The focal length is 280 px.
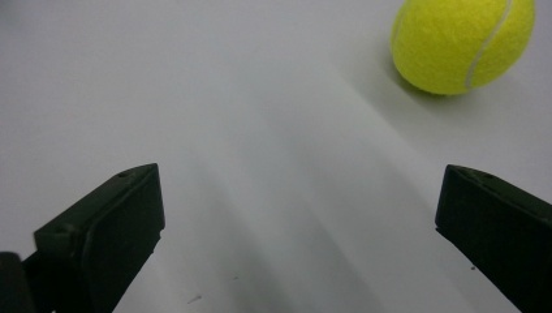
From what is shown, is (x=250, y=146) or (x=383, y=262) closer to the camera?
(x=383, y=262)

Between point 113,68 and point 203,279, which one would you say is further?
point 113,68

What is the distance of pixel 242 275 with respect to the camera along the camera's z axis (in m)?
0.13

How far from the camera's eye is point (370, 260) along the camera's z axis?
134mm

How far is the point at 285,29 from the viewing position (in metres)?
0.20

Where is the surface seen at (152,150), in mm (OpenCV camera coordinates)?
(-67, -3, 156)

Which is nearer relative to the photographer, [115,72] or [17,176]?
[17,176]

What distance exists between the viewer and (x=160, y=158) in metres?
0.15

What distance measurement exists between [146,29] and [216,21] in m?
0.05

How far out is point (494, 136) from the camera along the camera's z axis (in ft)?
0.55

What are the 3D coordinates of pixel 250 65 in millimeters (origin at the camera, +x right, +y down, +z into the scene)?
(-16, -59, 186)

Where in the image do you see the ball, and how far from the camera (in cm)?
(464, 42), 13.2 cm

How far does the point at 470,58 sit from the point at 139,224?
15.7cm

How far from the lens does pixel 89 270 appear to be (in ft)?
0.18

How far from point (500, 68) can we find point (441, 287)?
111 mm

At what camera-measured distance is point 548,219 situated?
6.0 centimetres

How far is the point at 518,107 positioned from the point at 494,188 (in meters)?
0.15

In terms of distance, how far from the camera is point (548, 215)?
6.2 cm
